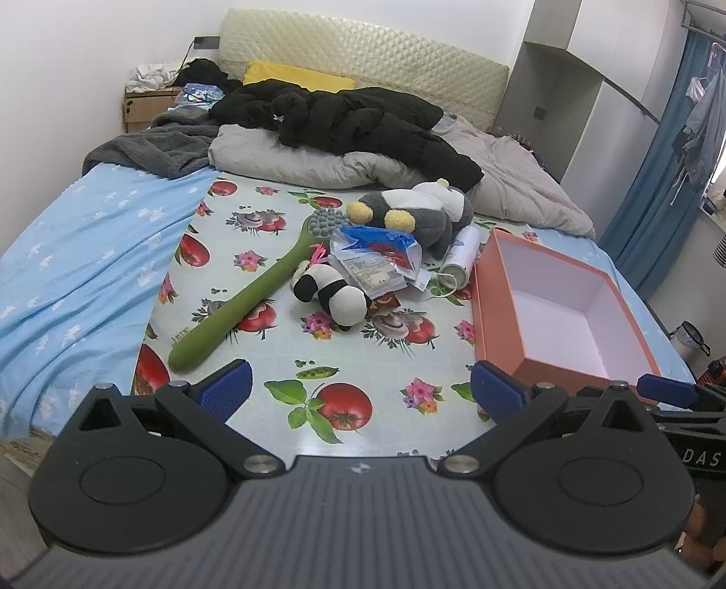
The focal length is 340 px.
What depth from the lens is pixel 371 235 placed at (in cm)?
57.7

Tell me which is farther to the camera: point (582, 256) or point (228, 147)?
point (582, 256)

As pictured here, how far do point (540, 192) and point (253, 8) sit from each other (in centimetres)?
190.8

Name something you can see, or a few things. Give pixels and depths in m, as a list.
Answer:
- grey plush (417,215): 0.614 m
- long green massager (241,308): 0.457 m
- fruit-print cloth (272,358): 0.430 m
- small panda (333,292): 0.486 m
- black jacket (363,117): 0.853 m
- grey duvet (317,158): 0.854 m

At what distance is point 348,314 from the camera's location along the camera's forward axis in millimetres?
484

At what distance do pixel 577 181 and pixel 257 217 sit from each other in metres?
2.138

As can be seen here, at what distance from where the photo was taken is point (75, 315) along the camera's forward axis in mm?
368

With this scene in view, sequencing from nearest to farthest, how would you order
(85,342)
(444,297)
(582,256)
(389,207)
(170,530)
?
1. (170,530)
2. (85,342)
3. (444,297)
4. (389,207)
5. (582,256)

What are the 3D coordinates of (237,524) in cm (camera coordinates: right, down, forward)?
(-2.0, 3.8, 4.1)

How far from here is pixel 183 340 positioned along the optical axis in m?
0.381

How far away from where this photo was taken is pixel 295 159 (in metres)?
0.837

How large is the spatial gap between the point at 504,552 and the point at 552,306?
0.745 metres

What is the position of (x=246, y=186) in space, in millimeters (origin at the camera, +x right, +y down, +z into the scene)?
(-274, -233, 750)

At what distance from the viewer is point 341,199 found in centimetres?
81.4

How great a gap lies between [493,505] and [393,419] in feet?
1.230

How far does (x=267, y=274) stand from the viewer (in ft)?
1.697

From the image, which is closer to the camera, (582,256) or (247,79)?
(582,256)

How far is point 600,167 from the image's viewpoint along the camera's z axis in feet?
5.911
